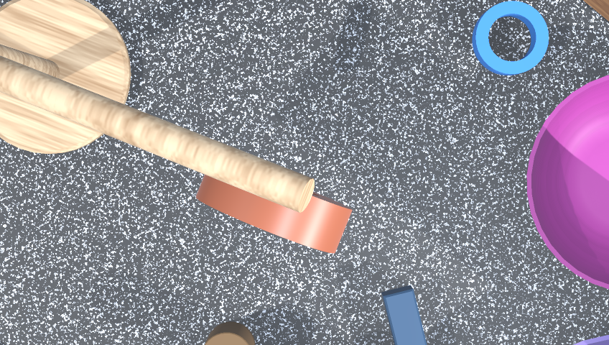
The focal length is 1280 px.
Question: Work out which of the point at 372,323 and the point at 607,0 is closer to the camera. Reply in plain English.
Answer: The nearer one is the point at 372,323.

Question: I'd like the distance from the camera to the point at 134,97. Reply in plain English.
Answer: Approximately 877 mm.

Question: How far from the camera would you say the point at 582,87 is? Reply in plain English.
Answer: Roughly 841 mm.

Question: Find the distance between the point at 607,0 and the point at 582,87. Reply in plain English.
Answer: The distance is about 956 mm.

Question: Does the point at 151,330 sit beyond the 610 mm mark from the camera? Return a boolean.
Answer: true

